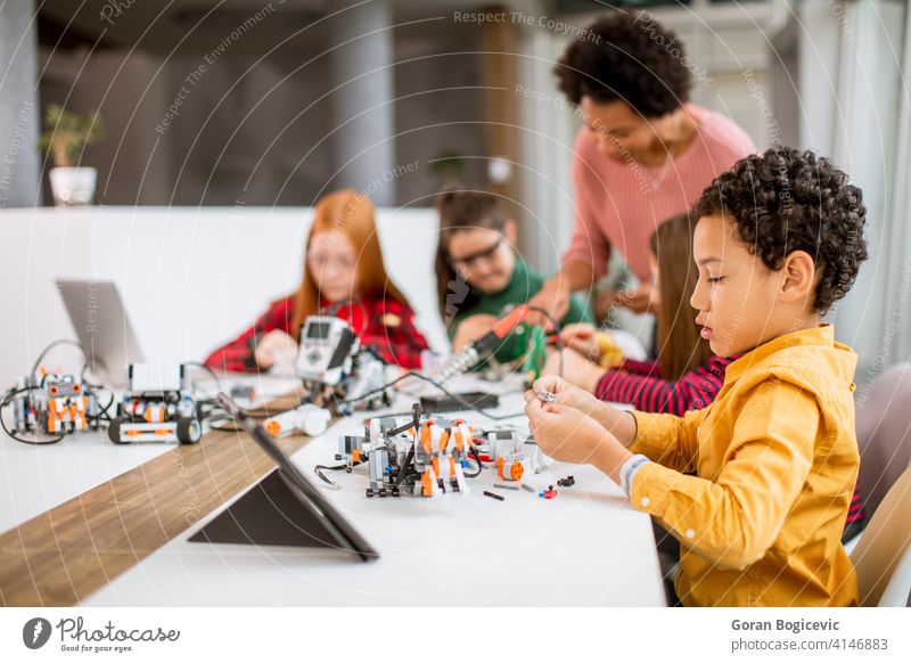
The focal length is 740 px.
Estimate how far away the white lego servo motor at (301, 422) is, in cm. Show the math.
Edge pixels: (264, 420), (331, 420)
Real size ≈ 9.5 cm
Size in pixels = 331 - 264 = 67 px
Depth = focal length · real size / size in pixels = 740 · 9.5 / 67 = 104.9 cm
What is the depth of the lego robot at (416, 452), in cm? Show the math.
Edge pixels: (335, 456), (475, 454)
Real size ≈ 14.8 cm
Size in pixels = √((475 - 335)² + (456 - 454)²) = 140 px
Depth = focal length · real size / size in pixels = 740 · 14.8 / 140 = 78.2 cm
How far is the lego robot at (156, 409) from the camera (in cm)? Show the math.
Edge pixels: (108, 426), (203, 426)
Real size ≈ 12.7 cm
Size in pixels = 203 - 108 = 95 px
Depth = focal length · real size / size in pixels = 740 · 12.7 / 95 = 98.9 cm
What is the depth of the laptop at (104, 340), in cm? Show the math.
Edge pixels: (81, 279), (125, 387)
Real size ≈ 19.8 cm
Size in pixels = √((125 - 81)² + (387 - 279)²) = 117 px
Depth = focal length · real size / size in pixels = 740 · 19.8 / 117 = 125.2 cm
